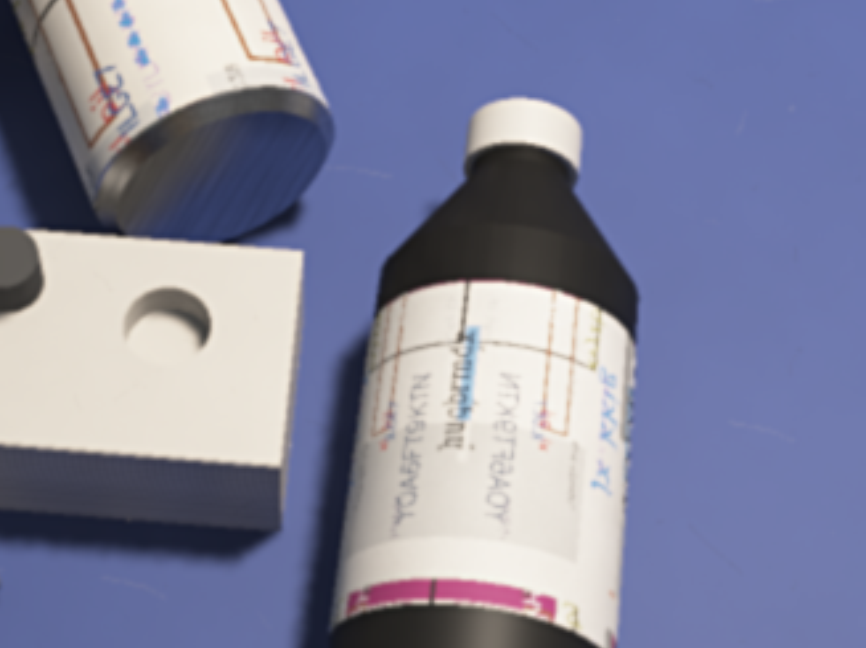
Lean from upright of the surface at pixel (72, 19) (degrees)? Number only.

45

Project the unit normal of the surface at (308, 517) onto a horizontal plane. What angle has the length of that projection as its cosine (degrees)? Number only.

90

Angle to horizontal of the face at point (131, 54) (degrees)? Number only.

25

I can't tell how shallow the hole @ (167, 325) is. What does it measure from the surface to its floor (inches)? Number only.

0.5

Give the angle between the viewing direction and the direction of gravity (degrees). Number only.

29

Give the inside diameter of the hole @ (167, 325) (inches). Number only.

0.9

